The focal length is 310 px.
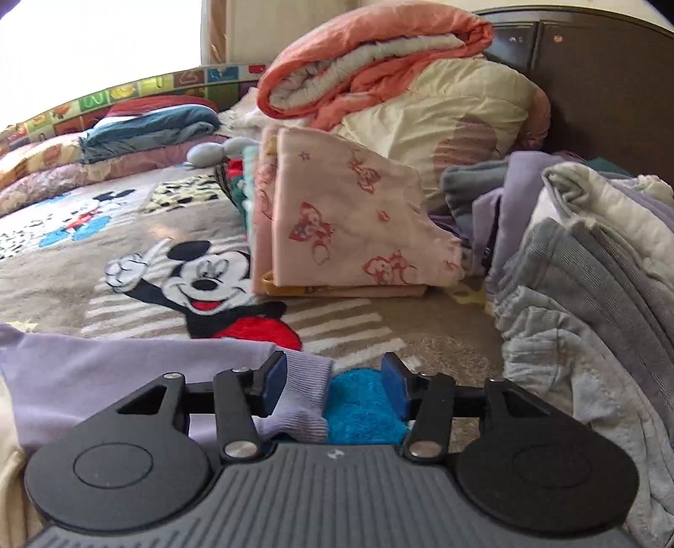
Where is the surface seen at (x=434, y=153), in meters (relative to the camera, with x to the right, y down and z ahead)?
(0.161, -0.209, 0.451)

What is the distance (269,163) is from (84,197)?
2.589 feet

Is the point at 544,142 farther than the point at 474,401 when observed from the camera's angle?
Yes

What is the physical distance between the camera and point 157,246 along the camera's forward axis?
0.377 meters

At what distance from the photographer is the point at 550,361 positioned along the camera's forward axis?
0.578 ft

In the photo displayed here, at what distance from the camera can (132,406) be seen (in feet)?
0.221

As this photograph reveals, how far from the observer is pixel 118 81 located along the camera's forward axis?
1.087 m

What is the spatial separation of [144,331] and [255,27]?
165.6 centimetres

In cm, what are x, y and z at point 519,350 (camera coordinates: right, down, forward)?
(13.2, 4.7, 19.1)

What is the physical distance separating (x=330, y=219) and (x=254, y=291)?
0.317 ft

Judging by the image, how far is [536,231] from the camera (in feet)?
0.628

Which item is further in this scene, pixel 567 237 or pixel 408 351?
pixel 408 351

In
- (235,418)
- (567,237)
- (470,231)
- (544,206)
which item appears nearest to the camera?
(235,418)

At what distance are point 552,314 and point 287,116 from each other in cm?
68.4

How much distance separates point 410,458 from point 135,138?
4.097 ft

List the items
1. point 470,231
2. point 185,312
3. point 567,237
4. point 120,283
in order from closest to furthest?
point 567,237 → point 185,312 → point 120,283 → point 470,231

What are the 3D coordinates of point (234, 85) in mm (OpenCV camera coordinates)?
(-495, -989, 1277)

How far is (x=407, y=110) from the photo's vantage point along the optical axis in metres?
0.489

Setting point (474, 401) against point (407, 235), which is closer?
point (474, 401)

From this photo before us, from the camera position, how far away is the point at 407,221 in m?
0.299

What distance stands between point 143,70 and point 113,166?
0.781 metres

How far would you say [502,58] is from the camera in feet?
1.929

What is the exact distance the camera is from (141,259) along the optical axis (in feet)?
1.147
